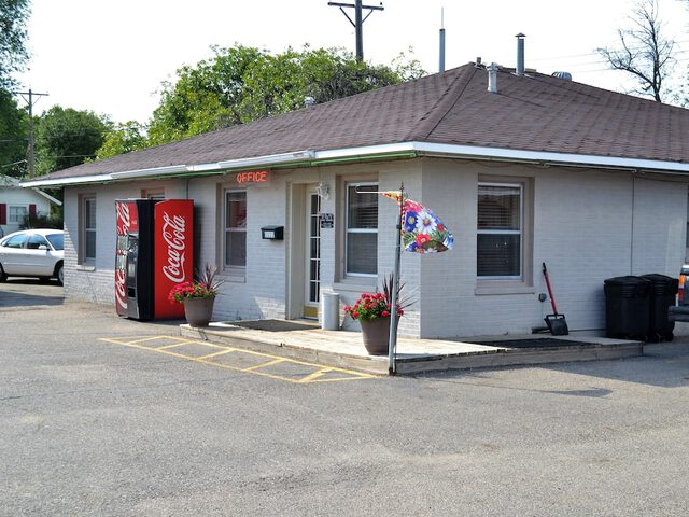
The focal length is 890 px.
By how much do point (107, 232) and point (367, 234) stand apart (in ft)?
28.0

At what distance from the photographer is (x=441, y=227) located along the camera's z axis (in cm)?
1040

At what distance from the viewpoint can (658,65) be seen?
1615 inches

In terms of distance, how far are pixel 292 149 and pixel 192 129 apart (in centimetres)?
3089

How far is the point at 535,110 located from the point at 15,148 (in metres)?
43.8

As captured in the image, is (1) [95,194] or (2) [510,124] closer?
(2) [510,124]

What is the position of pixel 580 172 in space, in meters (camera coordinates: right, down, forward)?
(3.77, -1.37, 14.09)

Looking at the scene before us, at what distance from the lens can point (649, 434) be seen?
781 cm

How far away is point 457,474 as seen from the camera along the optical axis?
645cm

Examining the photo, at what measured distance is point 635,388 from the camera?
33.2 feet

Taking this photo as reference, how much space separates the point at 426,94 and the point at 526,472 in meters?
10.2

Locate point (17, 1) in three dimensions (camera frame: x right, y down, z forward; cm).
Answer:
(-1311, -1030, 3566)

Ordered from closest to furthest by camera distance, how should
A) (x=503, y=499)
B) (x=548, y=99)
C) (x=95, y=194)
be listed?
(x=503, y=499) → (x=548, y=99) → (x=95, y=194)

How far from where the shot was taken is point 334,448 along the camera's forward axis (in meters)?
7.16

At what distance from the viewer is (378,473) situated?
6.46m

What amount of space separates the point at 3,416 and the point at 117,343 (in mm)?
5296

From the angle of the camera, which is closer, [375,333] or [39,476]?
[39,476]

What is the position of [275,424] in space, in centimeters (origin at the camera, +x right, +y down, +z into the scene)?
(-62, 149, 794)

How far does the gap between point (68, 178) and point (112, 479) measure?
15.6m

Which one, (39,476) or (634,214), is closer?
(39,476)

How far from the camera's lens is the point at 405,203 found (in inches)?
411

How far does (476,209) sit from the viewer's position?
1311cm

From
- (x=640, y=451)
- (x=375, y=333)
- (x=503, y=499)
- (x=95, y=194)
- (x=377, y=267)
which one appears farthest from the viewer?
(x=95, y=194)
